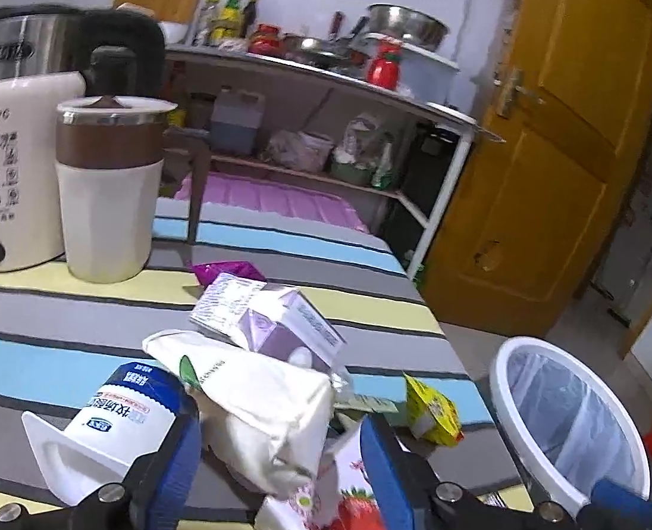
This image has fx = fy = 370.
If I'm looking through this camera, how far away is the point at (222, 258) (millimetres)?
328 millimetres
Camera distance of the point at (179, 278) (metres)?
0.282 metres
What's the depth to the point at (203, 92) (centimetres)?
107.9 centimetres
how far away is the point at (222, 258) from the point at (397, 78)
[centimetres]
79.2 centimetres
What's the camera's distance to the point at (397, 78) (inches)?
34.4 inches
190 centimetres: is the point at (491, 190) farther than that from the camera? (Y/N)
N
